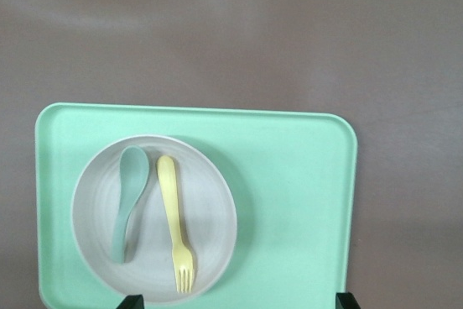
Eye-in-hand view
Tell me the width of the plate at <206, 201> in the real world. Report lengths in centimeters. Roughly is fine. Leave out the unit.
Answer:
19
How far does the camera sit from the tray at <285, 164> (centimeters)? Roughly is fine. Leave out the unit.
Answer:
36
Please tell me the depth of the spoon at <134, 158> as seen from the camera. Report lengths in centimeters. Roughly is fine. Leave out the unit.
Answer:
36
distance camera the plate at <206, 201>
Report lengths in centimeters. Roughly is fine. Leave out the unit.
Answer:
38
